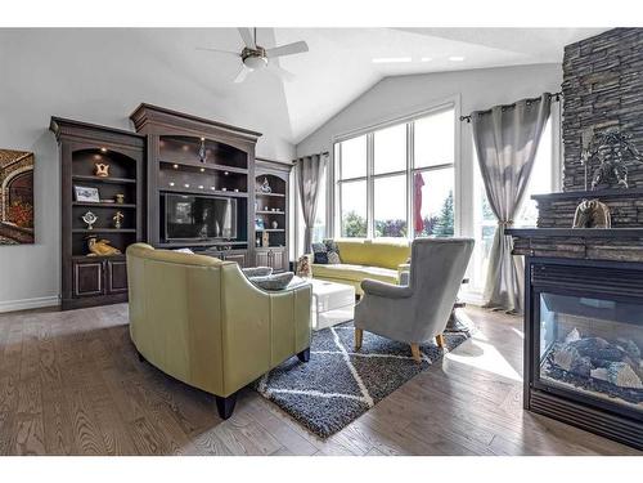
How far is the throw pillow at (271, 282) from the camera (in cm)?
210.2
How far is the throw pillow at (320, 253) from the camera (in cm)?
528.7
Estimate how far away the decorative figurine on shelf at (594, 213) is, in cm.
203.9
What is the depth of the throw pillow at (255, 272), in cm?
271.1
